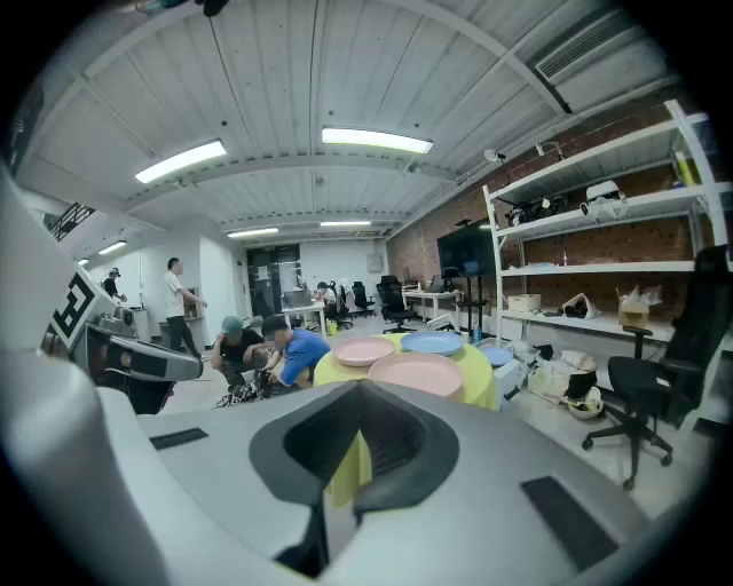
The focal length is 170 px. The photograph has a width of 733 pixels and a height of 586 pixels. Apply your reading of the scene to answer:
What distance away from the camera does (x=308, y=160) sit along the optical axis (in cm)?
191.0

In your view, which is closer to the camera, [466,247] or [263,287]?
[466,247]

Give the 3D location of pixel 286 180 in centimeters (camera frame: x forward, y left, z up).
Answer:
(245.0, 126.6, 195.8)

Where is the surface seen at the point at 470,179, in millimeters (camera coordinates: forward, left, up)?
(2099, -1659, 1808)

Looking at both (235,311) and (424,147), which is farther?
(235,311)

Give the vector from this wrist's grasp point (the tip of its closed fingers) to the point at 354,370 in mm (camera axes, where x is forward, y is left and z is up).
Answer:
(425, 18, -185)

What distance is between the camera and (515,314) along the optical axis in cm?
137.0

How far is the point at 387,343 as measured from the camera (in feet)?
2.29

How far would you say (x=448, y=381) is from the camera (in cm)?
38.4

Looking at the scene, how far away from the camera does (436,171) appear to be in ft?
7.80

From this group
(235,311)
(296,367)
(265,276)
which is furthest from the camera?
(265,276)

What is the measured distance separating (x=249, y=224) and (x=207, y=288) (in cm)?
175.5

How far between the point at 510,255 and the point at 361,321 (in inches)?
148.90

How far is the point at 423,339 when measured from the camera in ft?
2.38

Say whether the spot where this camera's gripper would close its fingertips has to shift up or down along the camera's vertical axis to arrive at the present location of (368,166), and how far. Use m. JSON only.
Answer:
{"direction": "up", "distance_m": 1.890}

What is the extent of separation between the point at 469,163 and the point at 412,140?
60.88 inches

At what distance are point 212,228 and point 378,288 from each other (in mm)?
4051

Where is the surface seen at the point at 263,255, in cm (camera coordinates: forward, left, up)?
(493.4, 308.5, 128.1)

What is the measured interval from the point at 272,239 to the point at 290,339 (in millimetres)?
4617

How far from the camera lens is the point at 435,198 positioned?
320.0cm

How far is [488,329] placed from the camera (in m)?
2.32

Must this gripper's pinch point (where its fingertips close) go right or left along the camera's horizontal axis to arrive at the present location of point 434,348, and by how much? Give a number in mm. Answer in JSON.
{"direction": "right", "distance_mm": 291}

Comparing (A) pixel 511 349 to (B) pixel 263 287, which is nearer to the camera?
(A) pixel 511 349

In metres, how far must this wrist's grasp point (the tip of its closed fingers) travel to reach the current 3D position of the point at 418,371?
0.42

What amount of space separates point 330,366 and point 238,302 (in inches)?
201.50

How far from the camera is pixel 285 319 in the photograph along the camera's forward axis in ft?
7.51

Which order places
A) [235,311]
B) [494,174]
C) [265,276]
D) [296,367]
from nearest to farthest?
[296,367] → [494,174] → [235,311] → [265,276]
